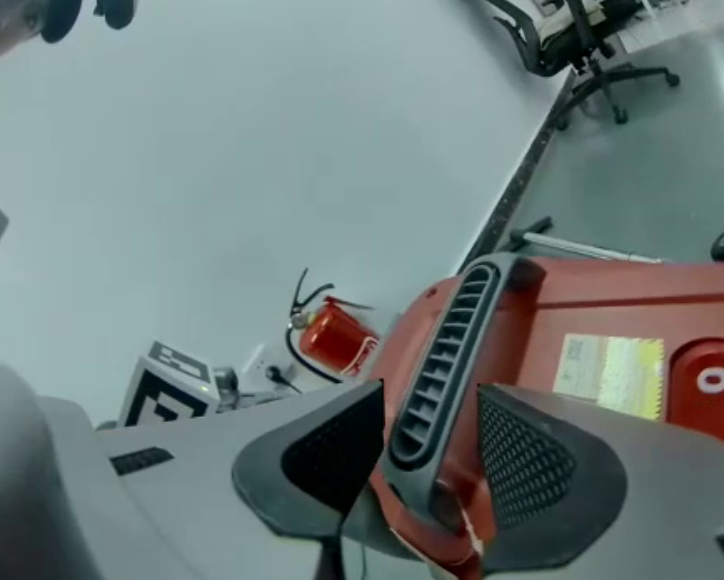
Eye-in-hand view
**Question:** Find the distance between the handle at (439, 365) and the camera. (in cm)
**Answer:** around 9.9 cm

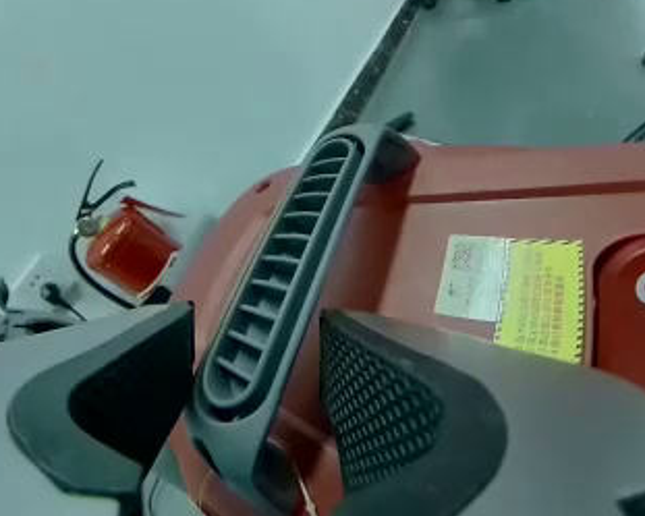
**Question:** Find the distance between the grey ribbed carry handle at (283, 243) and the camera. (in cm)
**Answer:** around 11.0 cm

